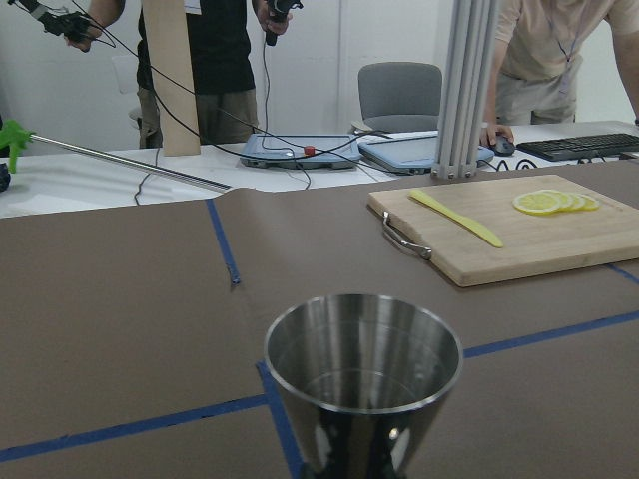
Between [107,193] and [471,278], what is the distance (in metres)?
0.787

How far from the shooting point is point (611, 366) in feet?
1.196

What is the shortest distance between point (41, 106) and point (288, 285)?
2.290 m

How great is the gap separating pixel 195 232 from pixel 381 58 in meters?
2.385

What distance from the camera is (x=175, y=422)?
30.9cm

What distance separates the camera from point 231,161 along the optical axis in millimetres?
1177

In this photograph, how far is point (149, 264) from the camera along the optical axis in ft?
1.628

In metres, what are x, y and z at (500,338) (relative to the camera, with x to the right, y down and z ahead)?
(0.153, 0.082, 0.394)

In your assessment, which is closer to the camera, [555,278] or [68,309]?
[68,309]

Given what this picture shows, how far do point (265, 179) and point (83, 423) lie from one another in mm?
803

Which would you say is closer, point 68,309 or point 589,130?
point 68,309

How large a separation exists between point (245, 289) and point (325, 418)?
29.6 centimetres

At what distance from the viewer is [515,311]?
0.431m

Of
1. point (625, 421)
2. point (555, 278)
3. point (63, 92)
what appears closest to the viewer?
point (625, 421)

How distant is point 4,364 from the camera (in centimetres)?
35.5

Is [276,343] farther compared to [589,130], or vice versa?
[589,130]

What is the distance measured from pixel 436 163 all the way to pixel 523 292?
342 millimetres

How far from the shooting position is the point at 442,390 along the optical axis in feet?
0.575

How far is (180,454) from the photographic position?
28.7 centimetres

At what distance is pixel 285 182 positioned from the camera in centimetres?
104.5

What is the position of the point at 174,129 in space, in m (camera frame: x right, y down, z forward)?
(-0.372, -0.288, 1.185)

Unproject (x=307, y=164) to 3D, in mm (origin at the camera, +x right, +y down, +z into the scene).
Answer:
(-31, -189, 1122)

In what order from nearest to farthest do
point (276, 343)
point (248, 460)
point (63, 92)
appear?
point (276, 343), point (248, 460), point (63, 92)
